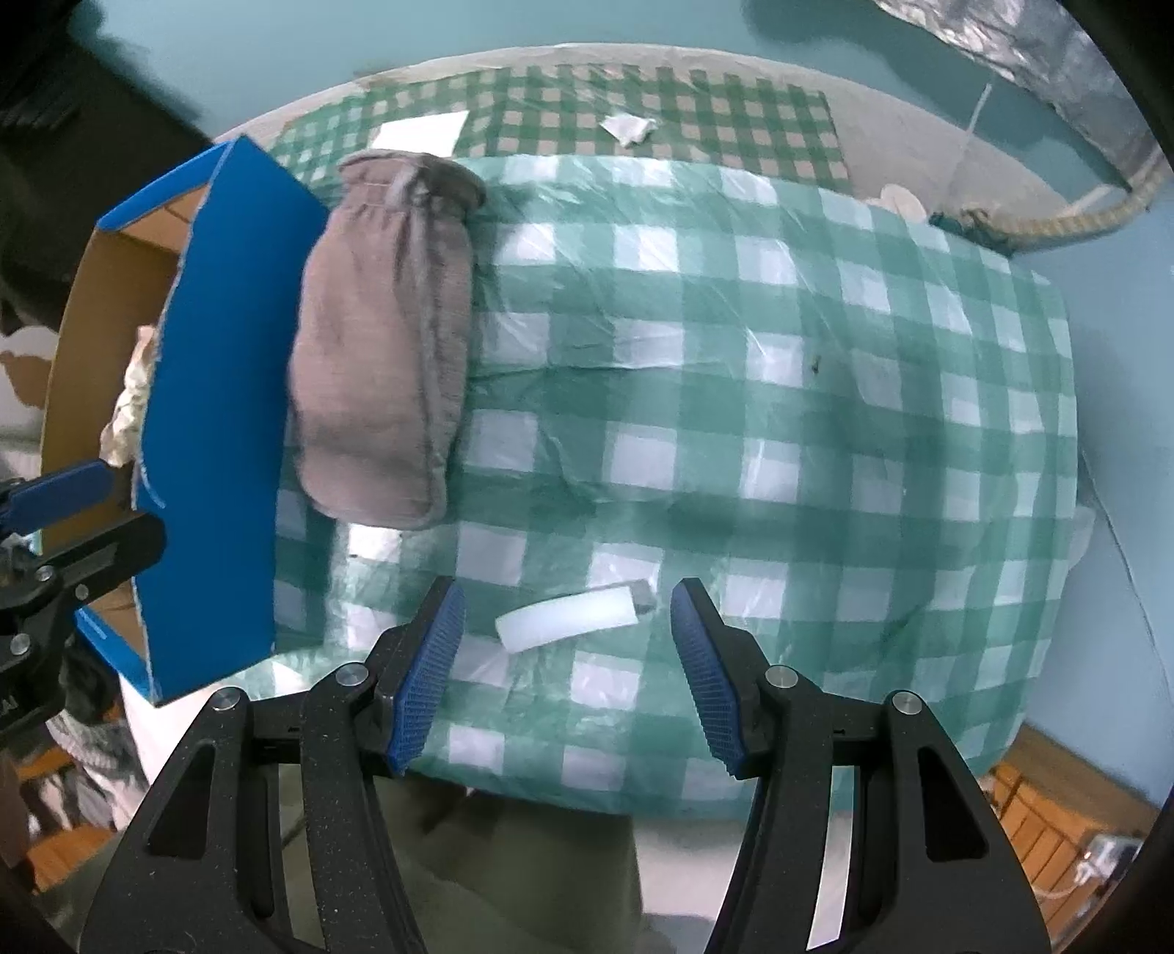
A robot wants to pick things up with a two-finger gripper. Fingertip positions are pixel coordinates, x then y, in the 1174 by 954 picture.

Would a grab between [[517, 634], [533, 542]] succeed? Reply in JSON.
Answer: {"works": false, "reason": "finger_hits_object"}

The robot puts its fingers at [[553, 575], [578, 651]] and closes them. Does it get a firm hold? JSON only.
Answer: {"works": true}

